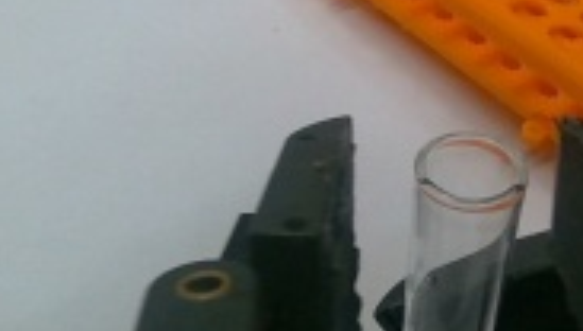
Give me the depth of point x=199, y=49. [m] About 0.335 metres
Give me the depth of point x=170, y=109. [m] About 0.306 metres
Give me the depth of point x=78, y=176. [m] About 0.278 metres
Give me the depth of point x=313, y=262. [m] About 0.076 metres
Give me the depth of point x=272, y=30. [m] About 0.348 metres
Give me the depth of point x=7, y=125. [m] About 0.296 metres
